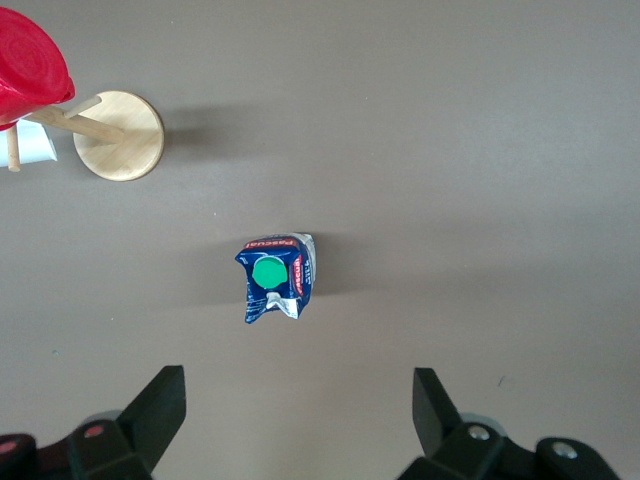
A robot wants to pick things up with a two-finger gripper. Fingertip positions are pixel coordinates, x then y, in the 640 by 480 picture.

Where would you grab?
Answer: [[236, 286], [315, 270]]

